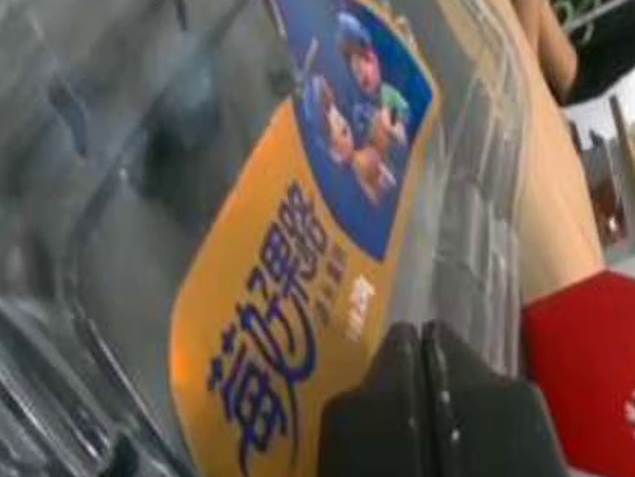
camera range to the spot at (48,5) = 14.5 cm.
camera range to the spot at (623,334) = 32.8 cm.
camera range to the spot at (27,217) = 12.6 cm.
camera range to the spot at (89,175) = 13.8 cm.
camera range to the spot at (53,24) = 14.4 cm.
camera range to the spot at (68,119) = 13.8 cm.
